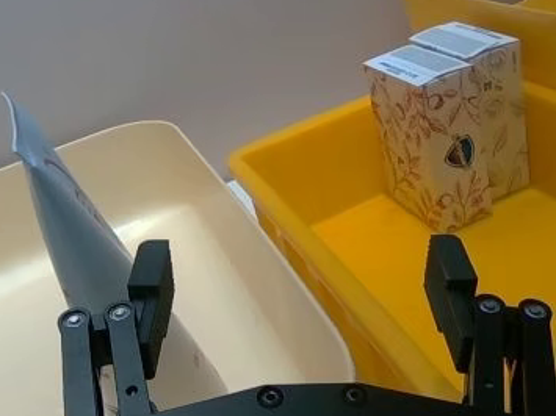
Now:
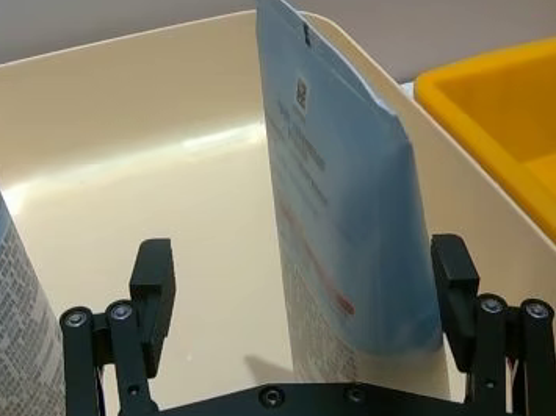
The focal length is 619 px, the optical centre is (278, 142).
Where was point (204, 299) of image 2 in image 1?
hidden
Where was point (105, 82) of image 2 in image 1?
[0, 206]
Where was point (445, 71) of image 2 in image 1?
[250, 146]
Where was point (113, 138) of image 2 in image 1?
[14, 253]
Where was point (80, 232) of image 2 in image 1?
out of view
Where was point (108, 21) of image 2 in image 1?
out of view
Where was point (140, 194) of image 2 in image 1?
[37, 296]
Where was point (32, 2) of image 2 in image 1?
out of view
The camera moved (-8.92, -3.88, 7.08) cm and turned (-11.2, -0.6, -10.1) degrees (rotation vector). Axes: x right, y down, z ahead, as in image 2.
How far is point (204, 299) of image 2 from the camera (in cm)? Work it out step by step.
Same point in image 1: hidden, so can't triangulate
Estimated depth ≈ 29.9 cm
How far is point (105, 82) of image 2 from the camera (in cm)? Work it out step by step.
Same point in image 1: (0, 206)
Lens distortion: small
Without the rotation = (0, 206) rotated by (11.2, 0.6, 10.1) degrees = (10, 36)
Shift in x = 10 - 105 = -95 px
Pixels from centre = 10 - 278 = -268 px
Depth = (focal length × move right - pixels from centre × move ahead) / shift = (619 × (-8.92) - (-268) × 7.08) / (-95) = (-5521.48 - (-1897.44)) / (-95) = -3624.04 / (-95) = 38.1 cm
